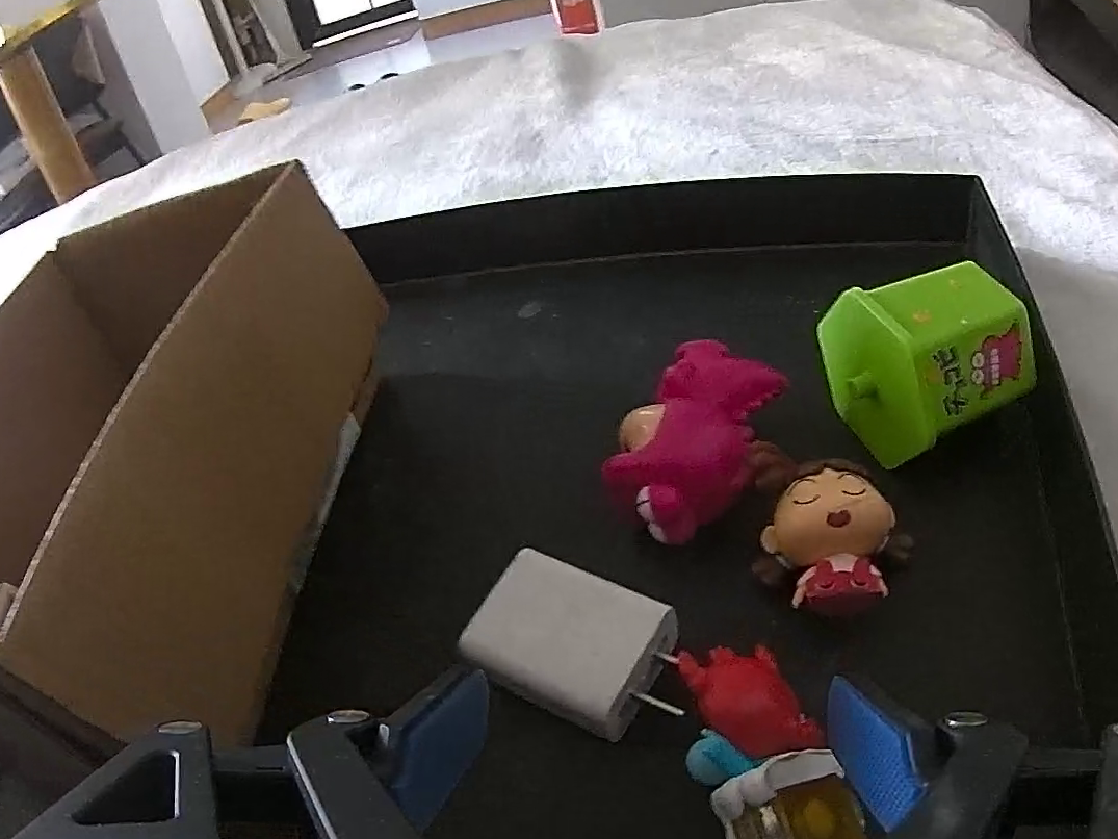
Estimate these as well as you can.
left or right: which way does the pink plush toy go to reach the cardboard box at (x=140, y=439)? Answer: Left
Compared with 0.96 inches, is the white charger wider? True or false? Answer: True
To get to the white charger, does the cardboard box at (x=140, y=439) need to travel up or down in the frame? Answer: Down
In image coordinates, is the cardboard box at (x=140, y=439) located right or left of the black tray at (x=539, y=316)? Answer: Left
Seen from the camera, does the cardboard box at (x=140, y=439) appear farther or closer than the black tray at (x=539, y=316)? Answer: Closer
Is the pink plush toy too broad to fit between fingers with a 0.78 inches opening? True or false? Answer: True
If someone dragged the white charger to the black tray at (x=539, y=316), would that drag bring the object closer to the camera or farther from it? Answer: Farther
